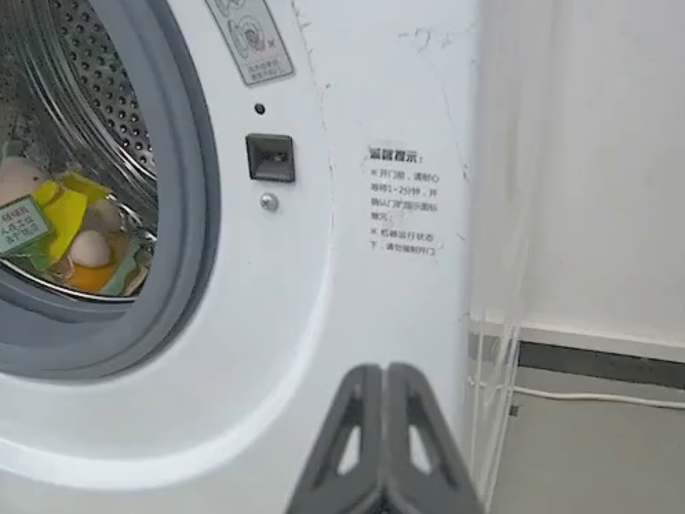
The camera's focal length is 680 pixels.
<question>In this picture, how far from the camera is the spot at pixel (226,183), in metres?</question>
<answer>approx. 0.338m</answer>
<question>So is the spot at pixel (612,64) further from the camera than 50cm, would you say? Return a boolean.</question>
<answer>true</answer>
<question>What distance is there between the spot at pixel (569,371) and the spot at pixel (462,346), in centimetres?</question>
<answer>approx. 64.4cm</answer>
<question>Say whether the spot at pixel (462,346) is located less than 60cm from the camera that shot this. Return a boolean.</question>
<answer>true</answer>
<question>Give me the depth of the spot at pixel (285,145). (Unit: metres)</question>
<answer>approx. 0.315m</answer>
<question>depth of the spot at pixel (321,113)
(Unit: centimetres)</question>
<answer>approx. 28.5cm</answer>
